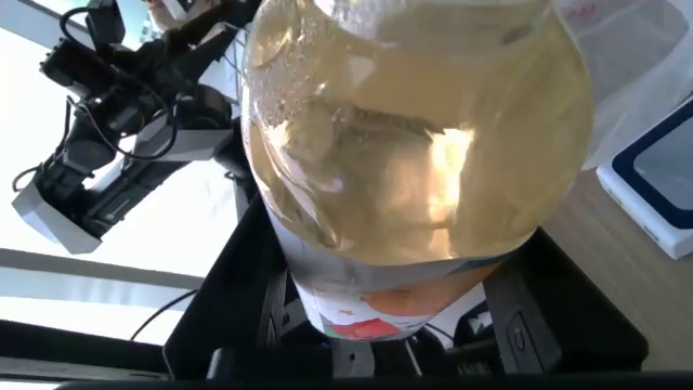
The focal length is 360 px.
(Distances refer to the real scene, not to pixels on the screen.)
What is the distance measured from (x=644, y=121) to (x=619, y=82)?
0.09m

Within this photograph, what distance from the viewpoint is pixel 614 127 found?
1.239ft

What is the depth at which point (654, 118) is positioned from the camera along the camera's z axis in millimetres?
328

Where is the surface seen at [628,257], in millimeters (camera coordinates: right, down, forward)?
(282, 63, 347)

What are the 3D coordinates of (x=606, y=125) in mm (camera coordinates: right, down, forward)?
(287, -75, 383)

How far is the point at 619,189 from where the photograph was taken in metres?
0.33

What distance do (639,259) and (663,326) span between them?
61mm

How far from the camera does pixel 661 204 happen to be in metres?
0.30

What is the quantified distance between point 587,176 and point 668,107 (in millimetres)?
97

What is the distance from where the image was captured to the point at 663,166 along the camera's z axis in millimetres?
304

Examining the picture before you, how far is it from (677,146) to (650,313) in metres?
0.15

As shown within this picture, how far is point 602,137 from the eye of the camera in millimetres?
372

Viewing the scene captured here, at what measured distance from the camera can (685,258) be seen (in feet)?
1.03

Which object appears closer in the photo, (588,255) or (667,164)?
(667,164)

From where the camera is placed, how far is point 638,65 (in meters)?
0.39

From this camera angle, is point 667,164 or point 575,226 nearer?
point 667,164

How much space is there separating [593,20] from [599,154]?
0.573ft

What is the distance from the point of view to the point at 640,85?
37.6 cm

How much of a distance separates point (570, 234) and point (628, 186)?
0.09m

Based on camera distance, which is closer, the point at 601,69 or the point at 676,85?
the point at 676,85

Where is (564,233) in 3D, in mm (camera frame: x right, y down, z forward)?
(249, 45, 397)
